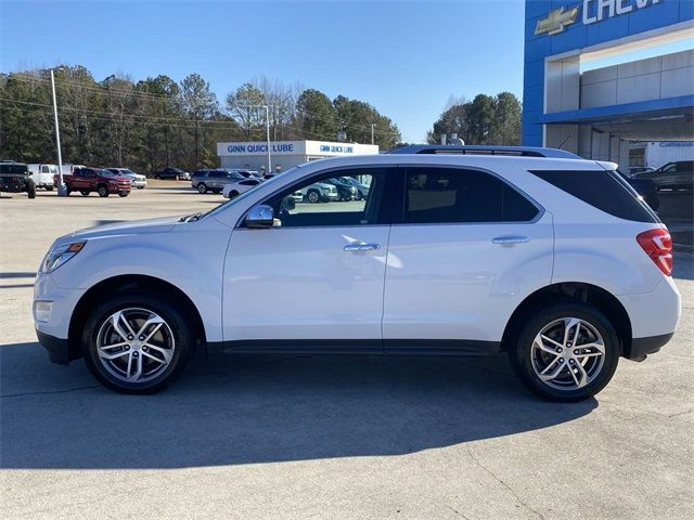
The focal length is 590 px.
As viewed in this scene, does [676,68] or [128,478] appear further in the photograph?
[676,68]

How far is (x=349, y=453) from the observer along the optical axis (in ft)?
12.4

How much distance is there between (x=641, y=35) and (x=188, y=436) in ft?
72.7

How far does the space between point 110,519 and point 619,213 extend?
4017 mm

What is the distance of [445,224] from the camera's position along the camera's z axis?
14.8 ft

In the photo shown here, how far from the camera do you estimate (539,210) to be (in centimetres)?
456

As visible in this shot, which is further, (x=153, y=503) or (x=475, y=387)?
(x=475, y=387)

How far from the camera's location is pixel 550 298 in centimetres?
459

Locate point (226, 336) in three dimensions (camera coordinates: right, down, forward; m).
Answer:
(-0.92, 0.58, 4.52)

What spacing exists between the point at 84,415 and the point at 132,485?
116 centimetres

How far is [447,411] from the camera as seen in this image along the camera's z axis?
14.6 feet

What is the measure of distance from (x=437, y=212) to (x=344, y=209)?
2.41 ft

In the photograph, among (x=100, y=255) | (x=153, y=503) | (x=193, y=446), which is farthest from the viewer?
(x=100, y=255)

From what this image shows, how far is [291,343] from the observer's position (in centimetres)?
454

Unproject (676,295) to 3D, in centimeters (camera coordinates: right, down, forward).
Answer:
(253, 27, 455)

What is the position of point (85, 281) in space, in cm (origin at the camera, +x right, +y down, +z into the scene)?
(-198, 16, 449)

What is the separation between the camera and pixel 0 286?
904cm

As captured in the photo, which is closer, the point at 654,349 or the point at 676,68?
the point at 654,349

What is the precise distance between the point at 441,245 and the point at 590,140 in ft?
79.1

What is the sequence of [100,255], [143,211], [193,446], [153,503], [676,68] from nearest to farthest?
[153,503] < [193,446] < [100,255] < [676,68] < [143,211]

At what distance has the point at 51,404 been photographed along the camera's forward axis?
14.7ft

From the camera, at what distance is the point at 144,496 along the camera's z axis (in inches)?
128

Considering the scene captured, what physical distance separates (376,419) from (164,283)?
192 centimetres
